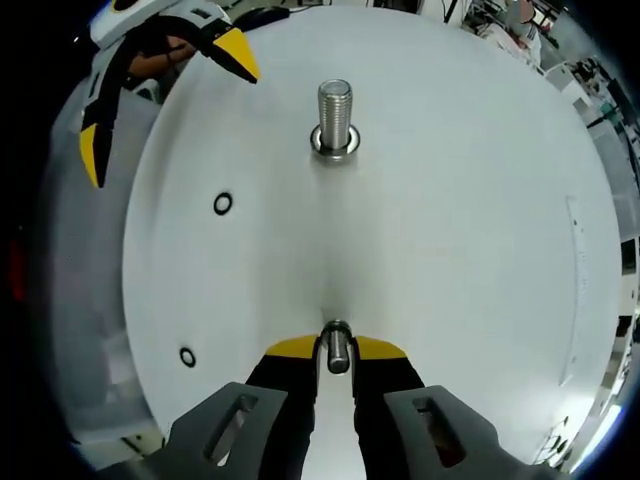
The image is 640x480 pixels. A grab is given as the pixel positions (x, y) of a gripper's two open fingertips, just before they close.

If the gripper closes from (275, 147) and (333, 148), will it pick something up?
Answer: No

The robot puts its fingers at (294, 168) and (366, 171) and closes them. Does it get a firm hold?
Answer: No

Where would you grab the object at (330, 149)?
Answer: [[302, 122], [366, 126]]

